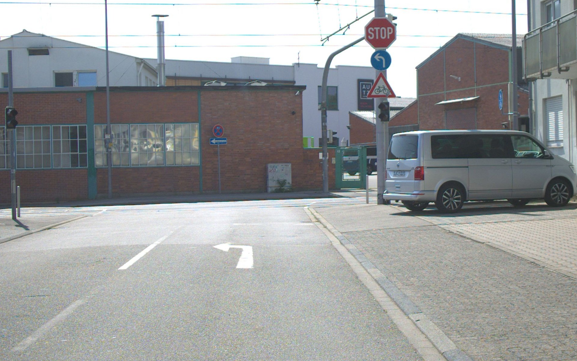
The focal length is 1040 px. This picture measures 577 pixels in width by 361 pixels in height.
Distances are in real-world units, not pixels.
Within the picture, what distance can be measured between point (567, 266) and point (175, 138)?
3693 centimetres

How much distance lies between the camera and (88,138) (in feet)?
157

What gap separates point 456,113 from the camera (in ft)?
225

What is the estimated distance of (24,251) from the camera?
18.0 meters

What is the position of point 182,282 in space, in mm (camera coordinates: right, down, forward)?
(-1289, 1231, 12587)

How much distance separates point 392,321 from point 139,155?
129 ft

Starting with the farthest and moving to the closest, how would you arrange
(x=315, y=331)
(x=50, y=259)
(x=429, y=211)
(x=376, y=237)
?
(x=429, y=211) → (x=376, y=237) → (x=50, y=259) → (x=315, y=331)

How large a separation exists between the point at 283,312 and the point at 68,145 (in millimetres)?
39196

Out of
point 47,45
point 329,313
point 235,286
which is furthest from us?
point 47,45

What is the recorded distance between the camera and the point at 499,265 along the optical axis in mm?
13416

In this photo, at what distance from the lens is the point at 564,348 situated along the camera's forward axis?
7.98 metres

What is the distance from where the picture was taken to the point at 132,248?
17389 mm

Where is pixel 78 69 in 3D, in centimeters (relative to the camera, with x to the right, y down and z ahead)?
(-1290, -677, 6360)

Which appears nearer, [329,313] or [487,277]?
[329,313]

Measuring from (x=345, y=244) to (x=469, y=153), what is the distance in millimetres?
6880

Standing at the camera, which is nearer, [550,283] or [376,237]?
[550,283]

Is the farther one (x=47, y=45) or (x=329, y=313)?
(x=47, y=45)

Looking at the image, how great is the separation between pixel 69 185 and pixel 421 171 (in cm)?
2705

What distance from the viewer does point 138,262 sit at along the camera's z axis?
15009mm

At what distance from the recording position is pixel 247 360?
7854mm

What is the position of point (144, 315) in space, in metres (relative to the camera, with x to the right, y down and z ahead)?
(-1.39, 1.29, 10.01)

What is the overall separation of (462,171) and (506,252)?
9.14m

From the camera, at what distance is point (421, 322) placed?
954 cm
